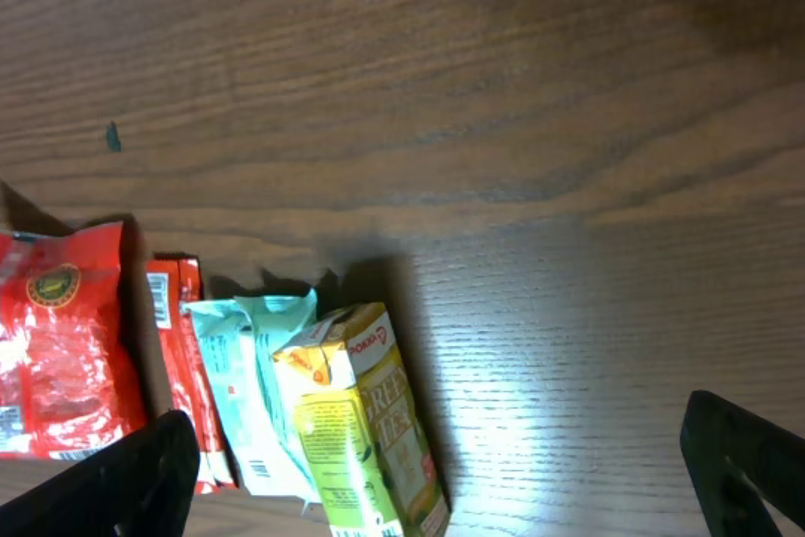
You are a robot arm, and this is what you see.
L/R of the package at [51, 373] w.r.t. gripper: Left.
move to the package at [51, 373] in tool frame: 22.0 cm to the left; 10.2 cm down; 15.5 cm forward.
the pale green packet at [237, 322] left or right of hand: Left.
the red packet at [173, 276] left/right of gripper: Left.
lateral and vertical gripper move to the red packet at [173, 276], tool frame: 14.9 cm to the left; 5.1 cm down.
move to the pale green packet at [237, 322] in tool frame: 10.1 cm to the left; 6.3 cm down; 14.9 cm forward.
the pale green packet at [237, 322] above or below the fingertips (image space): Above.
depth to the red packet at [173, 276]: 28.1 cm.
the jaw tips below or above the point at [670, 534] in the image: Above.
